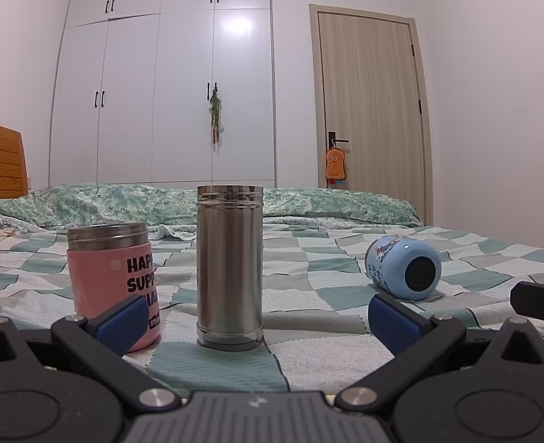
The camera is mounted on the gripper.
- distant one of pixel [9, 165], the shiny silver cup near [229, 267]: Pixel [9, 165].
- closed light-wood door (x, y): [371, 101]
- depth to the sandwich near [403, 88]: Not in the image.
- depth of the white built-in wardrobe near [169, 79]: 2.3 m.
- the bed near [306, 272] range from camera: 0.6 m.
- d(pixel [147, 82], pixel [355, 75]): 1.5 m.
